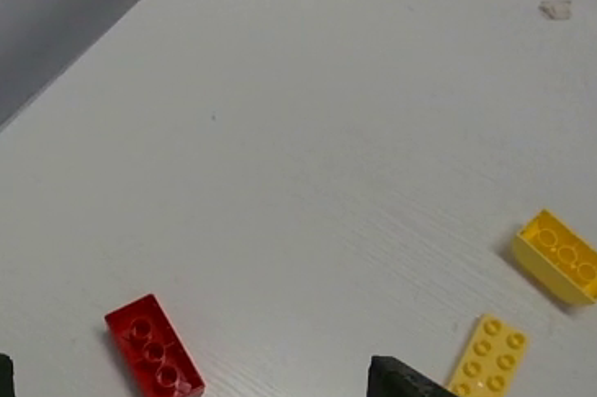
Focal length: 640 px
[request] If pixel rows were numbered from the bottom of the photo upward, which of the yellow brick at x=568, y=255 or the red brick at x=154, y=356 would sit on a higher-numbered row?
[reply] the yellow brick
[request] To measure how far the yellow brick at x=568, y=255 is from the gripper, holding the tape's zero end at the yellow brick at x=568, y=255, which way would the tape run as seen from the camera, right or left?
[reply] left
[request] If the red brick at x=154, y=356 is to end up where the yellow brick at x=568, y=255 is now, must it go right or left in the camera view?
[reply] right
